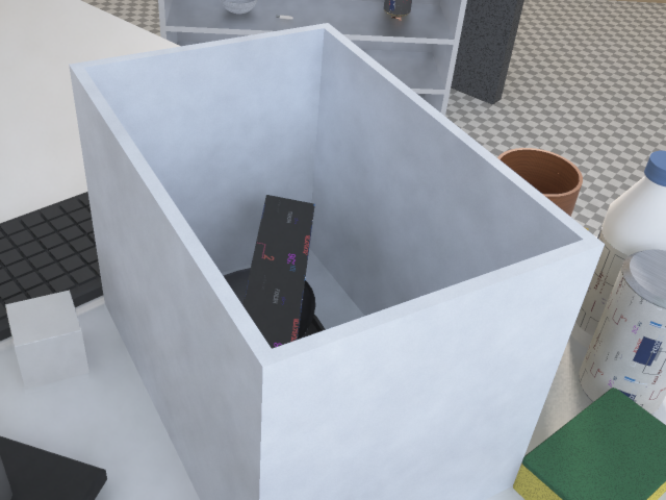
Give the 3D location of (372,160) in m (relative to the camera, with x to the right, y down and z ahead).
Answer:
(0.029, -0.067, 0.589)

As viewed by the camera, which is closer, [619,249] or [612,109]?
[619,249]

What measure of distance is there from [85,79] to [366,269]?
0.869 ft

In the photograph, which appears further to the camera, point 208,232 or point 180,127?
point 208,232

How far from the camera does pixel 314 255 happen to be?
72.7 cm

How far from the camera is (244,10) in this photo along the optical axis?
200.5cm

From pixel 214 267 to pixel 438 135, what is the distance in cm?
19.8

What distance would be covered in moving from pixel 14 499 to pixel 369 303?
305 mm

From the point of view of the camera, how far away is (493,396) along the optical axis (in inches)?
17.84

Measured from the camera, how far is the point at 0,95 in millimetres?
916

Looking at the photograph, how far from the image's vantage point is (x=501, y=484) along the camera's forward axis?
0.540 meters

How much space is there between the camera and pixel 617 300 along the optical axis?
1.848ft

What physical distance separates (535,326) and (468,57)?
2.354 m

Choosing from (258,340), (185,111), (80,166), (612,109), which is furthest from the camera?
(612,109)

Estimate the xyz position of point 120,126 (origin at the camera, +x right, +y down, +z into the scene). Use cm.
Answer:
(-12.7, -7.4, 46.7)

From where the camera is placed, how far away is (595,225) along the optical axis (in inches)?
85.80

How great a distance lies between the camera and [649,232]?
58.2cm
